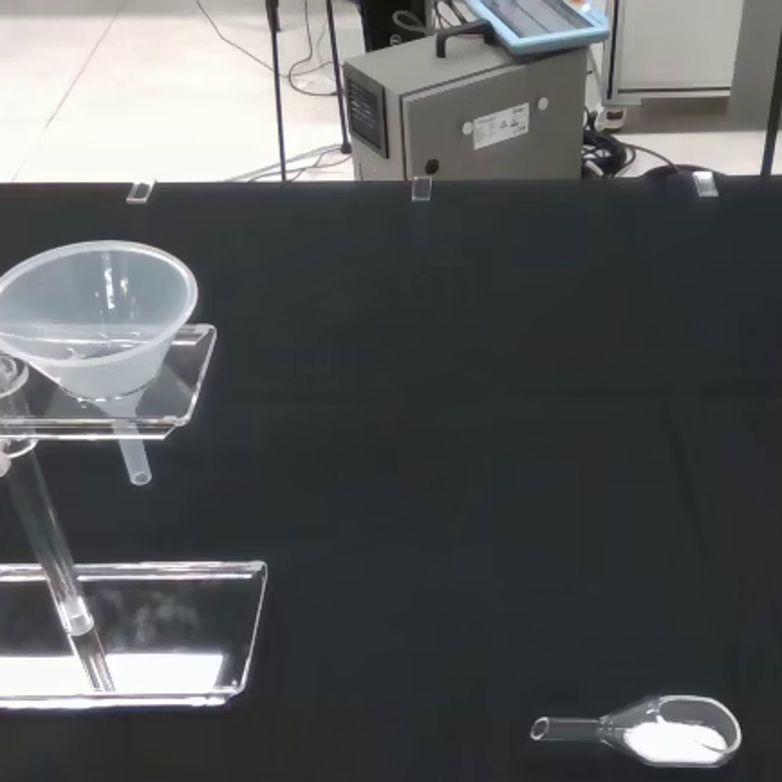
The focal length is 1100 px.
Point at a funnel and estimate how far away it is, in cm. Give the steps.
Location: (91, 320)
Endpoints: (23, 262), (165, 353)
Apparent size = sqrt((165 - 23)**2 + (353 - 262)**2) = 169 px
Actual size ~ 8.0 cm
Distance = focal length * actual size / apparent size = 1100 * 8.0 / 169 = 52.1 cm
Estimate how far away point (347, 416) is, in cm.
79.1
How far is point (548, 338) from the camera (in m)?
0.867
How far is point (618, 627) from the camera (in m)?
0.643
